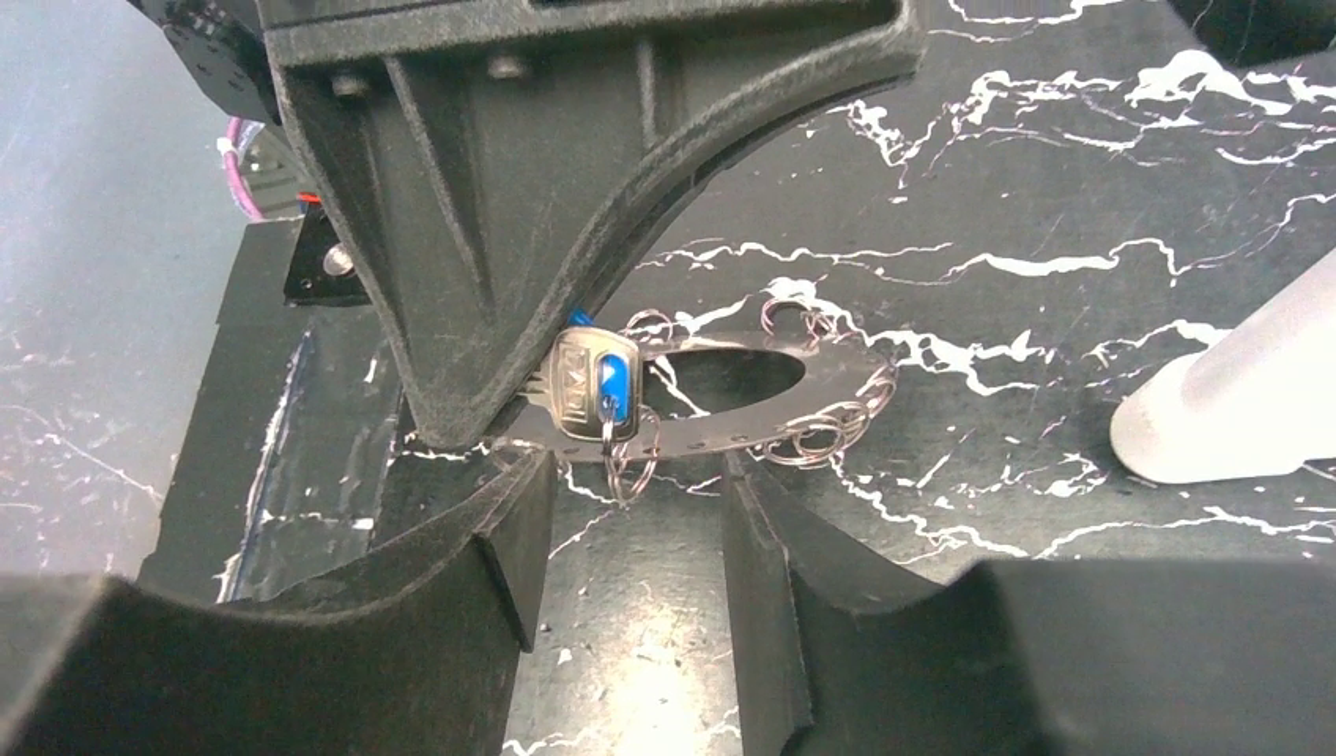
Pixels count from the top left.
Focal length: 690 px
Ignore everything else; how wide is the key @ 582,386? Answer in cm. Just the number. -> 2.2
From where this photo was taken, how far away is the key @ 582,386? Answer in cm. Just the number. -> 13.8
